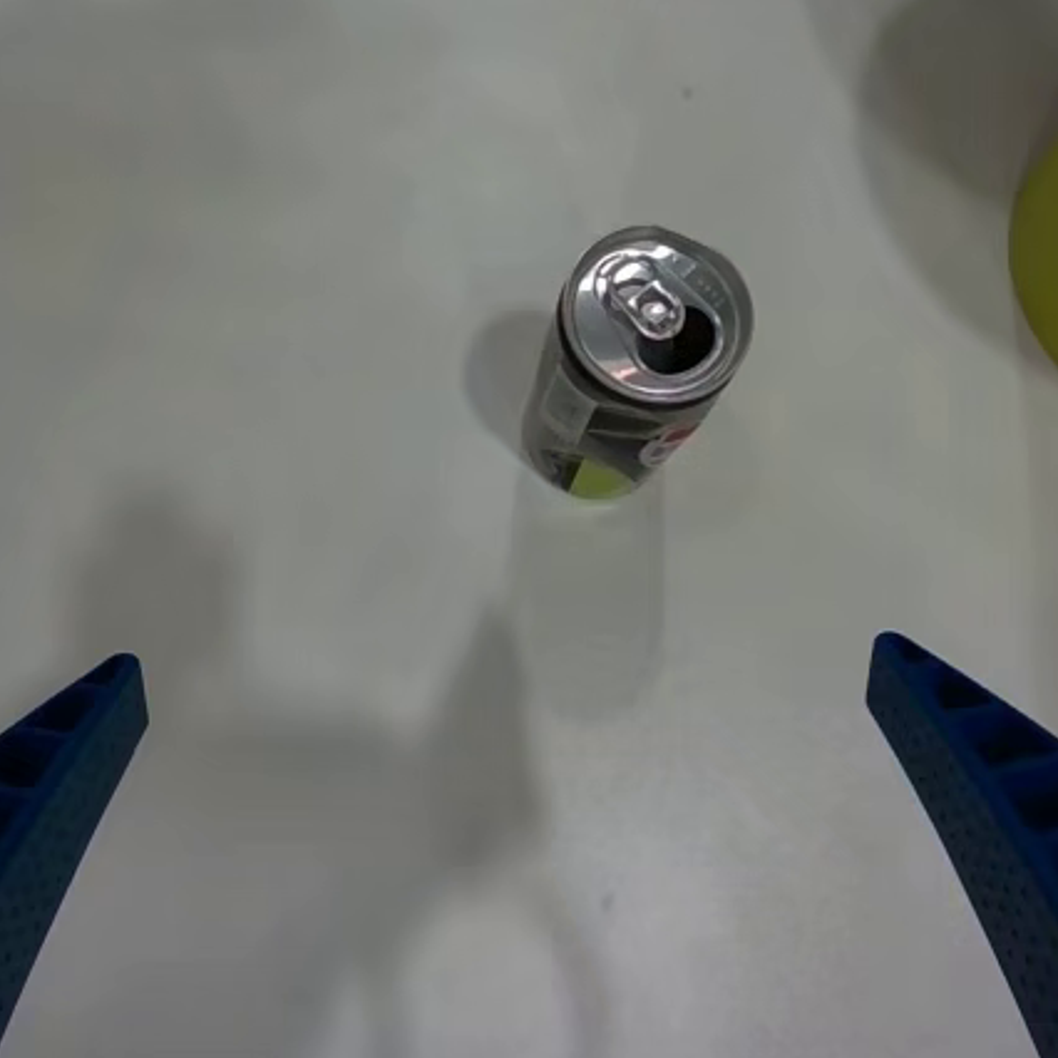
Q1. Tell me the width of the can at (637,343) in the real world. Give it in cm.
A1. 4.7 centimetres

